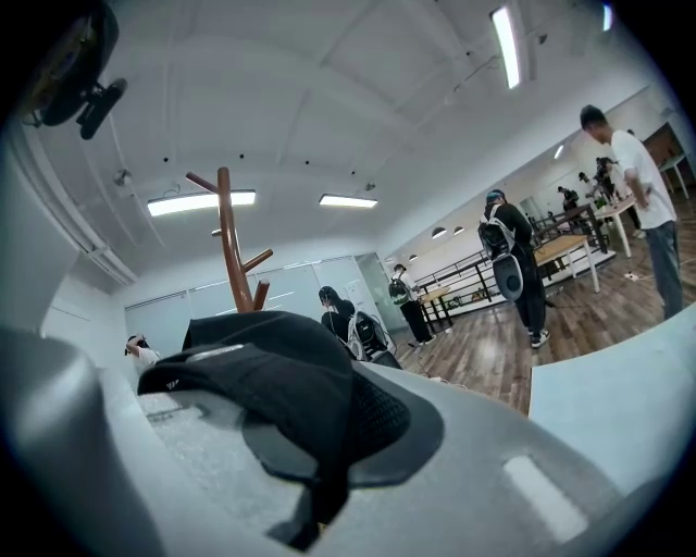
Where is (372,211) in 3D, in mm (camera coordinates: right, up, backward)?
(608, 1822, -4187)

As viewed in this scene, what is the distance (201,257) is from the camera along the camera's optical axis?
6.586 feet

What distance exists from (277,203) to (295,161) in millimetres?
861

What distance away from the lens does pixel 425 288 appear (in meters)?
3.803

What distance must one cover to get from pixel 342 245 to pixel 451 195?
8.533ft

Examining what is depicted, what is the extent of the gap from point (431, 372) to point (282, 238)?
3.282m

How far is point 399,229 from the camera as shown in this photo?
387.2cm

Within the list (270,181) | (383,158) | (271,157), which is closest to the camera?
(271,157)

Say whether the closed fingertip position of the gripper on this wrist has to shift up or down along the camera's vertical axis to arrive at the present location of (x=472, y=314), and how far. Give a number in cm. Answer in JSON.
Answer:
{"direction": "down", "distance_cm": 67.6}

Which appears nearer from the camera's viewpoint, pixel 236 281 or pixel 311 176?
pixel 236 281

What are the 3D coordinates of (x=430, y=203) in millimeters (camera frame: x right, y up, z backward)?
(1740, 1636, -3159)

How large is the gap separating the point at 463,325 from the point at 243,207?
4.489m

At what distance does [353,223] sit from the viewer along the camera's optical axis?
413.0 centimetres

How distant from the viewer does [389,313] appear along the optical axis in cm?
403.9

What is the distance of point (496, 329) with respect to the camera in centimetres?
189.0

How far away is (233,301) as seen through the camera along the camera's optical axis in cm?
212.2

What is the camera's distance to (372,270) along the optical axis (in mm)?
4184

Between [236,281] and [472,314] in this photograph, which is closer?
[236,281]

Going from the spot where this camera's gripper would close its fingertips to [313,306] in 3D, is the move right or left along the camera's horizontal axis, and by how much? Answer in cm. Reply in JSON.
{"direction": "left", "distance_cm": 63.6}

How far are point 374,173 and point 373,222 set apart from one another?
1.422m

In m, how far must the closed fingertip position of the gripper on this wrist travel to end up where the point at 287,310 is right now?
2.700

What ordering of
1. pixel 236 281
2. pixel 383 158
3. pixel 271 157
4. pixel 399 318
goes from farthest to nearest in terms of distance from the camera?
pixel 399 318
pixel 383 158
pixel 271 157
pixel 236 281

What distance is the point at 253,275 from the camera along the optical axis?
7.997ft

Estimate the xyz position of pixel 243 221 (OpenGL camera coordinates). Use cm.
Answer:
(-194.9, 105.9, -258.7)

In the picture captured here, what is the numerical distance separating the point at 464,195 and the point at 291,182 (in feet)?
10.668

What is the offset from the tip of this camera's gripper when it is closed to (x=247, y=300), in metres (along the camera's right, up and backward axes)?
(-0.177, 0.014, -0.158)

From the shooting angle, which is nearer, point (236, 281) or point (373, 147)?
point (236, 281)
